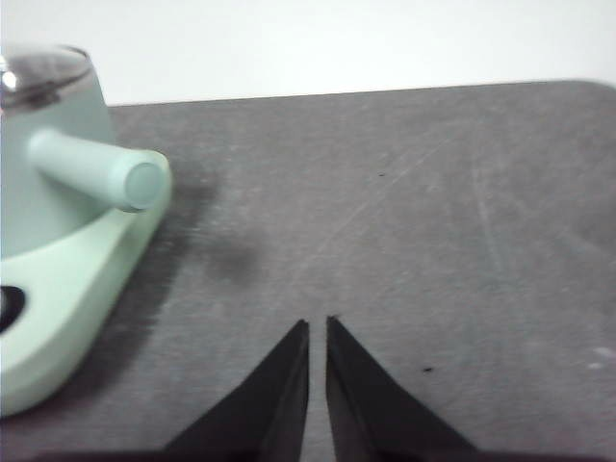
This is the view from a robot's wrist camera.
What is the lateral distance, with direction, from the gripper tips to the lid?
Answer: left by 6.2 in
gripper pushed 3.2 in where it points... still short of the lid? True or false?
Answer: true
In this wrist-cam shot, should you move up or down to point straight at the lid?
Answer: up
